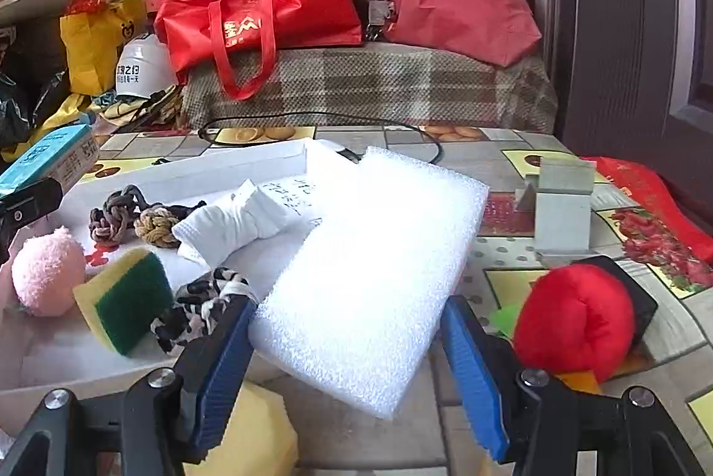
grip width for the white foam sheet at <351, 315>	0.049 metres.
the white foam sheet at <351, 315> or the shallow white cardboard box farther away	The shallow white cardboard box.
